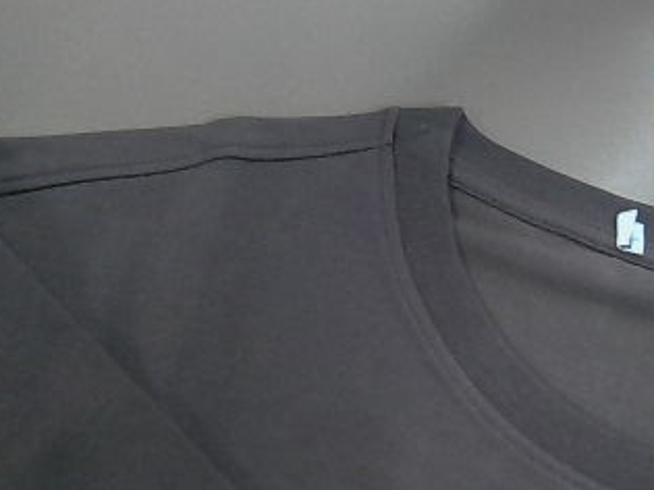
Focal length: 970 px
the depth at point (281, 121)?
Answer:
roughly 0.296 meters
How far is point (449, 399) located from point (281, 121)?
Answer:
roughly 0.098 meters
Tell me the distance from the camera to point (345, 376).
Answer:
roughly 0.262 meters
Estimate depth: point (518, 138).
Answer:
roughly 0.310 meters
Let me know the depth of point (449, 399).
Answer:
roughly 0.265 meters
Is point (584, 430) in excess of 0.12 meters from the lens?
Answer:
yes
Tell me the distance from the viewpoint to point (598, 233).
Answer:
roughly 0.298 meters
Are the camera and point (285, 84) less than 0.2 meters apart?
Answer:
no
